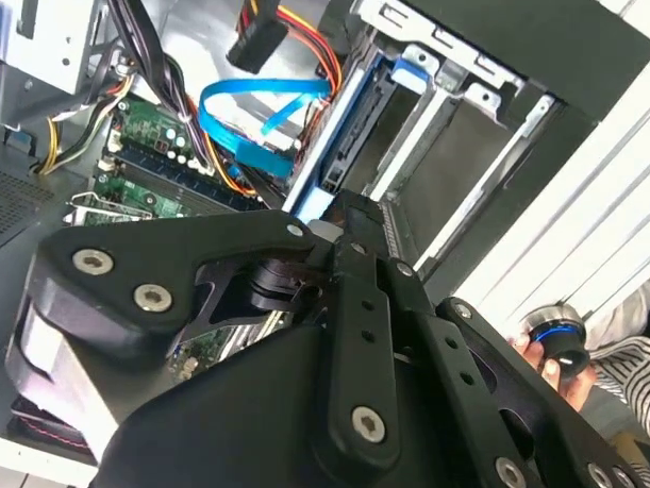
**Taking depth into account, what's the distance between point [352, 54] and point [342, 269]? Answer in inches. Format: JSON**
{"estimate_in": 7.6}

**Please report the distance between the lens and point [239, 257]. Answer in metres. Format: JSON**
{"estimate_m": 0.096}

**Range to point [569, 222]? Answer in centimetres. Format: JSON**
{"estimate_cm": 40.9}

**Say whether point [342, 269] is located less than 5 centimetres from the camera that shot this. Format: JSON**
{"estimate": false}

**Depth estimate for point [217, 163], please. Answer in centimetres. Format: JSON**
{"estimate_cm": 31.0}

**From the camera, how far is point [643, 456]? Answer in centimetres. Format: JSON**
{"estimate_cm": 176.9}

